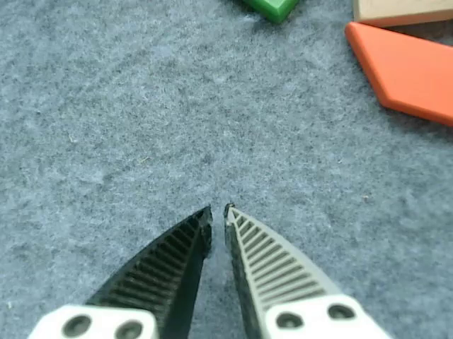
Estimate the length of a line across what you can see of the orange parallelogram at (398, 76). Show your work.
Actual size ≈ 2.6 cm
Endpoints: (390, 108), (409, 36)
Apparent size = √((409 - 390)² + (108 - 36)²) = 74 px
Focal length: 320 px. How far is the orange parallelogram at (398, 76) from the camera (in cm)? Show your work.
Depth = focal length · actual size / apparent size = 320 · 2.6 / 74 = 11.2 cm
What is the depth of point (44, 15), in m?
0.153
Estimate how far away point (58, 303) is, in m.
0.144
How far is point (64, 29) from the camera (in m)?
0.150
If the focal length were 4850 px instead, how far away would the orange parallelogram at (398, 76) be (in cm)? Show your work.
Depth = focal length · actual size / apparent size = 4850 · 2.6 / 74 = 170.4 cm
